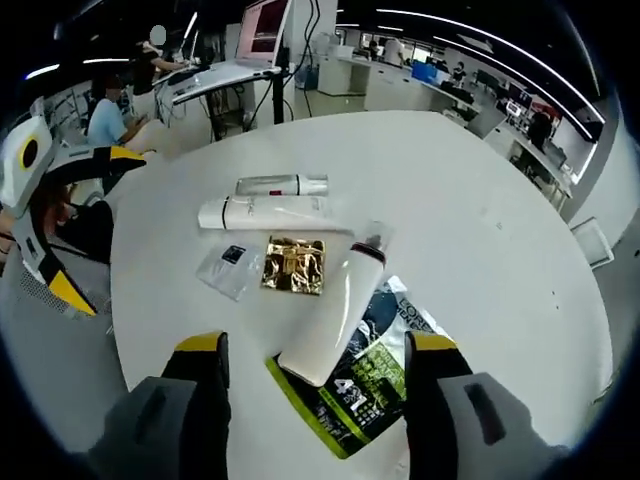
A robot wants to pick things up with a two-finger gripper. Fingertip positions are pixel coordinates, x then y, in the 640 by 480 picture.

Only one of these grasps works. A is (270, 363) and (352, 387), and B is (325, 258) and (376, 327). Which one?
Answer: B

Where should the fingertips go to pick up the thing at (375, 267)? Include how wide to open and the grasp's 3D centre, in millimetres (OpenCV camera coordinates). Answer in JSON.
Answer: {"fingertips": [[325, 269], [381, 298]], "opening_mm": 63, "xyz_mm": [36, 43, 204]}

